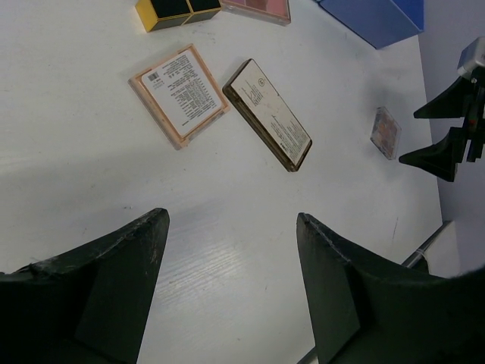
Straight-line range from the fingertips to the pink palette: two hundred ninety-one millimetres.
